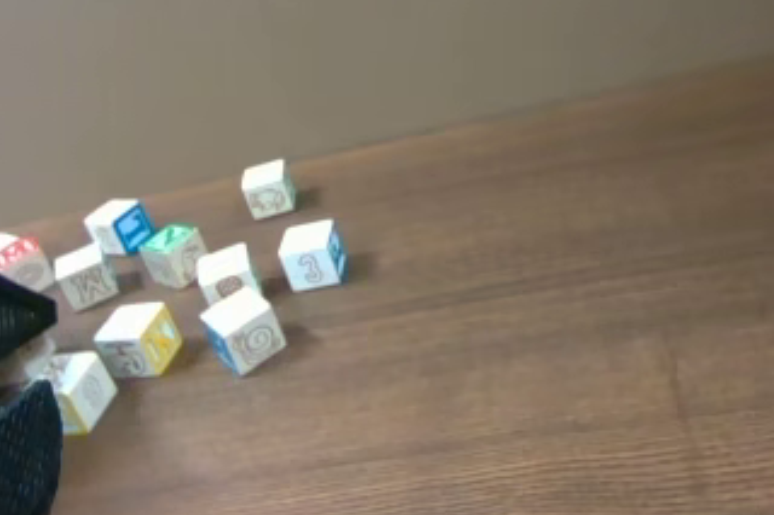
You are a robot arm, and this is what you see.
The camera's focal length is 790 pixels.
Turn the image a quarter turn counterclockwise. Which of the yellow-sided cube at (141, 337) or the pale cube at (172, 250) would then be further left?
the pale cube

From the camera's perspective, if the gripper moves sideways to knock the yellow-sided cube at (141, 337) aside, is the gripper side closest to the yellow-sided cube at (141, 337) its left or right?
left

